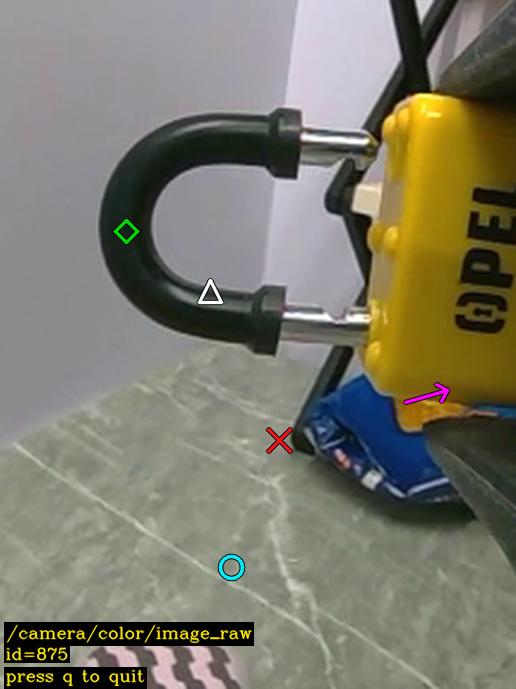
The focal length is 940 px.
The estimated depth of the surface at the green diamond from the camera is 14 centimetres.
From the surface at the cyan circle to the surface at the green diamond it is 53 centimetres.
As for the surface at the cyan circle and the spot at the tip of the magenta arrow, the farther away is the surface at the cyan circle.
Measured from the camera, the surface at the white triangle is 14 centimetres away.
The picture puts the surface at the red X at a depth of 83 centimetres.
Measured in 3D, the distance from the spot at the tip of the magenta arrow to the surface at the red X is 70 centimetres.
